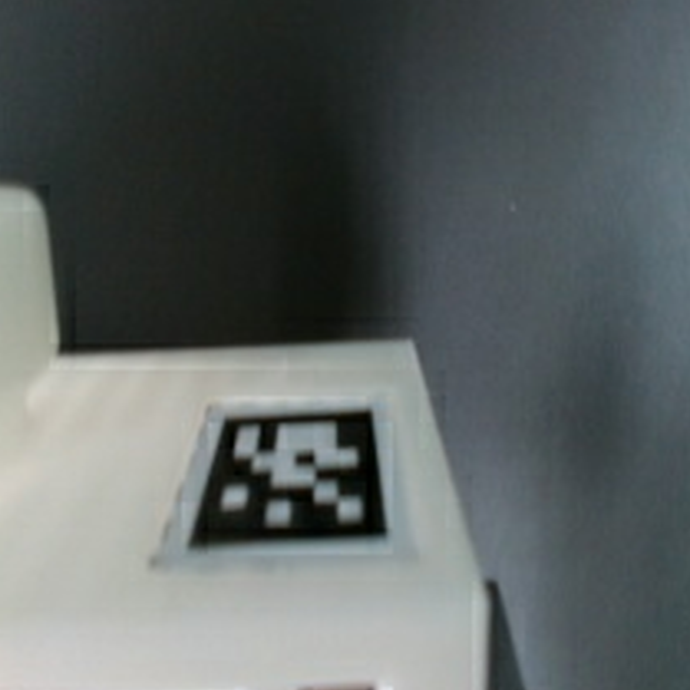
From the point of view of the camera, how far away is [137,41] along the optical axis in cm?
9.3

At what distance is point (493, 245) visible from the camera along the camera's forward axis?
9.9 centimetres

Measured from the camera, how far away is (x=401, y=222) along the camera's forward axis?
0.098 m

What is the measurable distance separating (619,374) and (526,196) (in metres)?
0.028

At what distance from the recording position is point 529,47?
0.302 feet

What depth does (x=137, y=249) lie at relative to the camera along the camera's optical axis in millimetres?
100

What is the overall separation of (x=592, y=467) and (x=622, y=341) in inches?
0.61

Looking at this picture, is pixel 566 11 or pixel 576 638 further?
pixel 576 638

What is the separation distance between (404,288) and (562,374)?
33mm

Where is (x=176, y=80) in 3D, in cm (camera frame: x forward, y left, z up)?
(9.4, 3.0, 2.7)

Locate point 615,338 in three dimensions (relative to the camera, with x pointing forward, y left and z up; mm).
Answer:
(102, -53, 1)

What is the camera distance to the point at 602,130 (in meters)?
0.094

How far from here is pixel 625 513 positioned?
0.355 ft

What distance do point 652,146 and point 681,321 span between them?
21 millimetres

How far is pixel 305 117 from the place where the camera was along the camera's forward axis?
95mm

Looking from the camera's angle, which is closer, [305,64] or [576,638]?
[305,64]

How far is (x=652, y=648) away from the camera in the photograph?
0.374ft

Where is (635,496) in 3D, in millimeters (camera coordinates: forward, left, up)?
(108, -60, -18)

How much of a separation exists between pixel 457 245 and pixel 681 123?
4.1 cm

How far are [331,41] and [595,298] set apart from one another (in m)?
0.057
